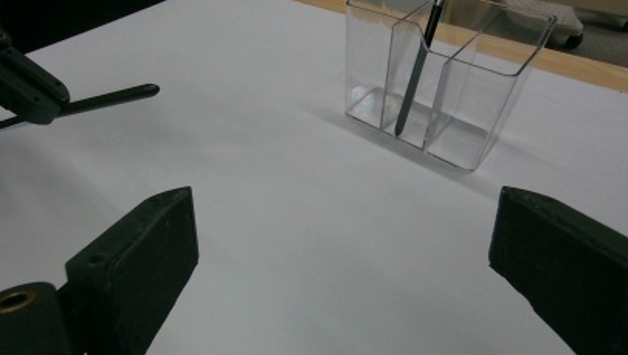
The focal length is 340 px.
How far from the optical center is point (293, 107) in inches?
13.10

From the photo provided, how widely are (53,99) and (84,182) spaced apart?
9.2 cm

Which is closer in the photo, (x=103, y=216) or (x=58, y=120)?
(x=103, y=216)

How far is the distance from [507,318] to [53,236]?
306mm

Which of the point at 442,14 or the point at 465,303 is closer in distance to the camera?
the point at 465,303

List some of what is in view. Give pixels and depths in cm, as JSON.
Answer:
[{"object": "held pen", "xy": [112, 99], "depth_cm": 19.4}, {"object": "holder", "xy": [464, 93], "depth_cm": 22.6}]

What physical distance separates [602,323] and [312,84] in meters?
0.33

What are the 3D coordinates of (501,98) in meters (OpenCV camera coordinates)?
(0.118, -0.050, 0.211)

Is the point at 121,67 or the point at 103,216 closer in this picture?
the point at 103,216

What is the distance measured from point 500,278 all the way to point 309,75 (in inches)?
10.60

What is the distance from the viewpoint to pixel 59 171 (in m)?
0.29

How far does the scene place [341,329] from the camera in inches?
7.46

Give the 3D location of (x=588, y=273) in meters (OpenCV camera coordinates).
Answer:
(0.055, 0.019, 0.068)

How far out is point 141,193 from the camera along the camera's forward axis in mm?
267

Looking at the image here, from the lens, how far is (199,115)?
333 millimetres

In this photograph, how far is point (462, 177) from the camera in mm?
261

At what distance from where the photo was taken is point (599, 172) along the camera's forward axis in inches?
10.14

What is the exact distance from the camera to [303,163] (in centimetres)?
28.0
